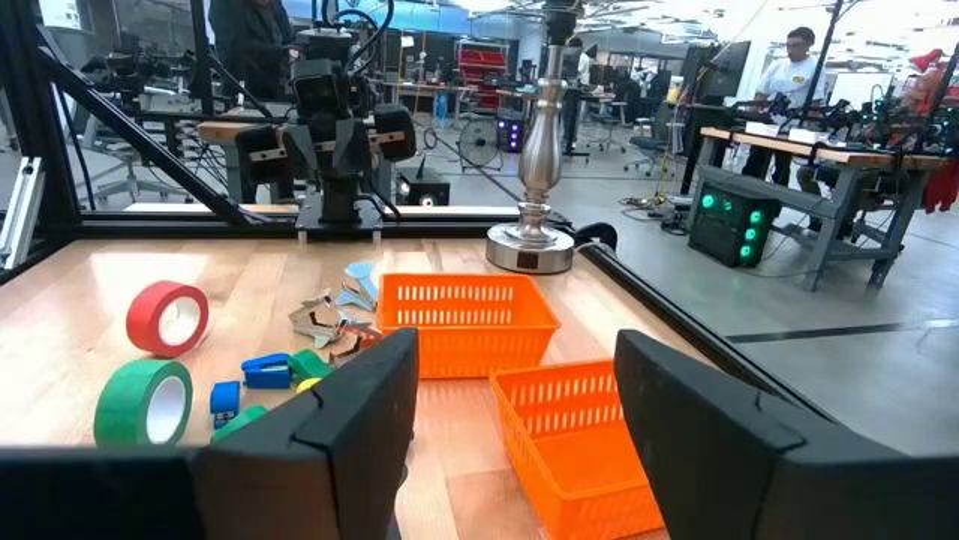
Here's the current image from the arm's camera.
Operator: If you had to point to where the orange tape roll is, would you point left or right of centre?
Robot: Left.
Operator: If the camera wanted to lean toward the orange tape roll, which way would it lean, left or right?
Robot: Left.
